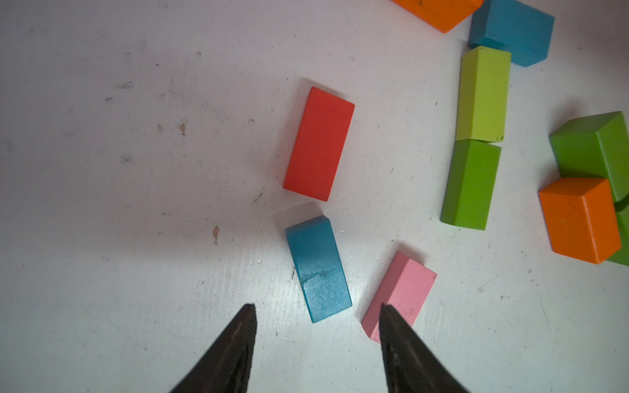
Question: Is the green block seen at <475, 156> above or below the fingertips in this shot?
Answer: above

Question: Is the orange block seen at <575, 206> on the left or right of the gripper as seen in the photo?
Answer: right

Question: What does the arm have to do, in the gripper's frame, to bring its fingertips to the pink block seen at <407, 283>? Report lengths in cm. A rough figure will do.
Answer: 7 centimeters right, 4 centimeters down and 5 centimeters forward

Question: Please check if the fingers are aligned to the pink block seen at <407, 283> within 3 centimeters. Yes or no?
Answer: no

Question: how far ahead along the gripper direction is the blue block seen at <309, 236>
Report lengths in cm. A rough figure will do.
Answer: 5 centimeters

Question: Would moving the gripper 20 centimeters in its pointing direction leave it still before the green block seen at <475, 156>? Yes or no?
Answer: no

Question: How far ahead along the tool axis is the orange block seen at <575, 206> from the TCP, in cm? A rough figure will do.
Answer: 9 centimeters

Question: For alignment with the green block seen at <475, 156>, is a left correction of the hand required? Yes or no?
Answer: no

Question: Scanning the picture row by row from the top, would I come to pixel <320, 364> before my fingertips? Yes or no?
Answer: no

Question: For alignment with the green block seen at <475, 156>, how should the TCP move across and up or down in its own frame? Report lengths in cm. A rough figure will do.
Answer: 12 centimeters right and 4 centimeters up

